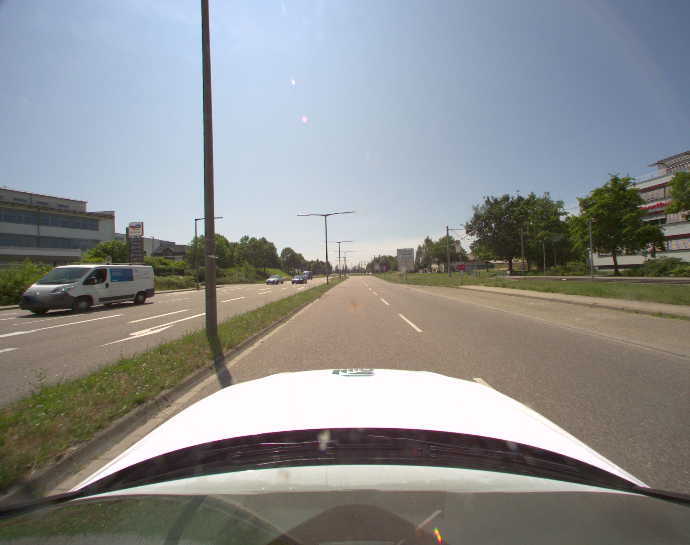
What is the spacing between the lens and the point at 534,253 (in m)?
44.7

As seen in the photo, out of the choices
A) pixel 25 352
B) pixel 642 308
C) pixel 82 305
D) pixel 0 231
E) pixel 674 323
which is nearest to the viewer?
pixel 25 352

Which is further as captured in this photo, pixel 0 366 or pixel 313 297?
pixel 313 297

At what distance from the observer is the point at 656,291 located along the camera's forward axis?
11.1 m

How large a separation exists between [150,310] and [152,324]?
4672mm

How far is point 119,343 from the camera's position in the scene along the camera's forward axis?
578 cm

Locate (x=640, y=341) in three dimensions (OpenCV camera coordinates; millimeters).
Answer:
(6039, 1445, 5356)

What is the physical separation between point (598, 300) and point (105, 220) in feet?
237

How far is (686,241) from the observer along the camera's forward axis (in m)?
29.6

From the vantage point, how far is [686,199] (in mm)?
20644

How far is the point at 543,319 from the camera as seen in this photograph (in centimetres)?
804

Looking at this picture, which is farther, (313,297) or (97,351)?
(313,297)

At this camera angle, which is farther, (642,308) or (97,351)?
(642,308)

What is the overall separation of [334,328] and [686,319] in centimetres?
931

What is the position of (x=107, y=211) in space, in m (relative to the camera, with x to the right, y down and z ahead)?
(-48.64, -11.72, 51.93)

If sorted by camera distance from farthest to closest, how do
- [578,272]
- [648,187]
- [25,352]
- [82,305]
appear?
[648,187]
[578,272]
[82,305]
[25,352]

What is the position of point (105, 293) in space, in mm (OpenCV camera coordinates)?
(-11713, 1088, 12357)

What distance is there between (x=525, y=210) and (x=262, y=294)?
39.1 m

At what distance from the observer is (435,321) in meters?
8.05

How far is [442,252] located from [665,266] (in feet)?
185

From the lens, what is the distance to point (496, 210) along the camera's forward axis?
134 feet

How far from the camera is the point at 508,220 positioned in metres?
43.0

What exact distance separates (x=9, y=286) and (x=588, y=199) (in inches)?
2004
